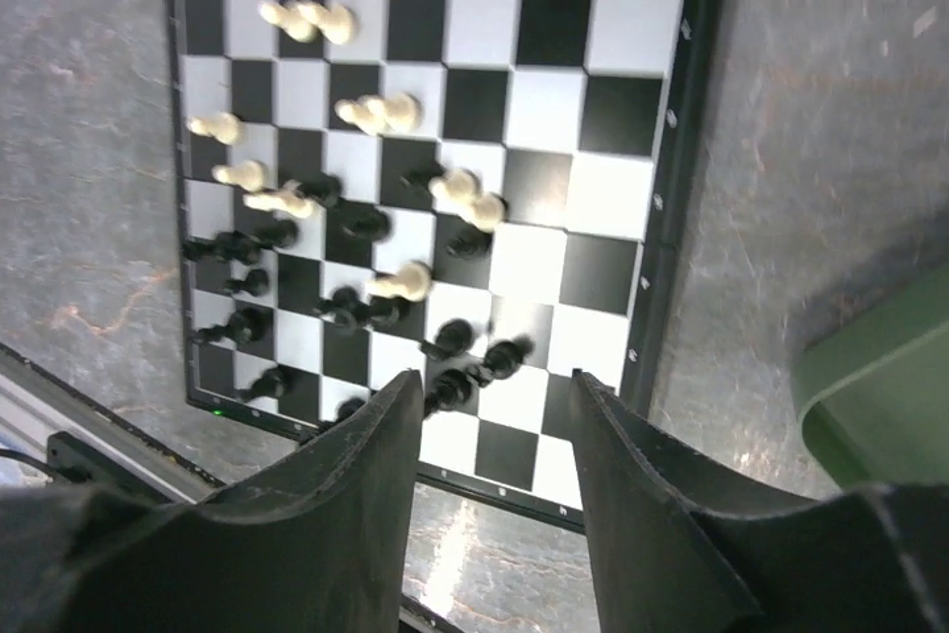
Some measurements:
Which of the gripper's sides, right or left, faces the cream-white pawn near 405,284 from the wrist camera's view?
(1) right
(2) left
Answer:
2
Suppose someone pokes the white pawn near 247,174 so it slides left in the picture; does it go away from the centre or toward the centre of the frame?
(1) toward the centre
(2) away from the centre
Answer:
2
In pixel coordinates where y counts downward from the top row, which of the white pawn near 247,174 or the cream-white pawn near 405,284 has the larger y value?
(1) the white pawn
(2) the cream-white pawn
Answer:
2
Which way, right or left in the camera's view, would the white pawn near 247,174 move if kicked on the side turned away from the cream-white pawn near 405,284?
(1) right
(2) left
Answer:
1
